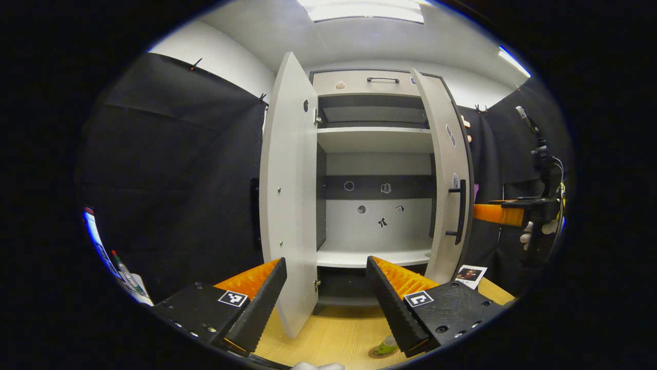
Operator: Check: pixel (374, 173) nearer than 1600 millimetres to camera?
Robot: Yep.
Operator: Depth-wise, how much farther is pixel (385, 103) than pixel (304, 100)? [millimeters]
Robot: 147 millimetres.
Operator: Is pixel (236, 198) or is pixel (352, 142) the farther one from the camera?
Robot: Pixel (236, 198).
